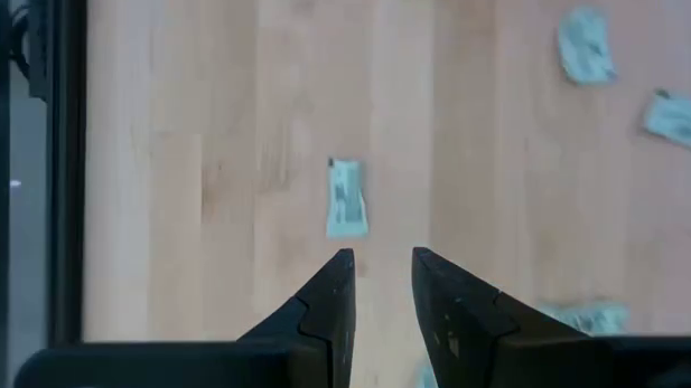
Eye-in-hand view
Question: How much deeper does pixel 273,207 sit in the image than pixel 453,294 (millimeters)? Answer in a sentence.
Answer: Taking pixel 453,294 as the reference, pixel 273,207 is farther away by 220 millimetres.

Question: Camera distance of pixel 589,136 (millimeters)? Answer in a sentence.
Answer: Pixel 589,136 sits 261 millimetres from the camera.

Question: Need the camera-distance difference: pixel 96,92 minus pixel 487,82. (Unit: millimeters) Answer in a sentence.
Answer: The difference in camera distance, pixel 96,92 minus pixel 487,82, is 46 millimetres.

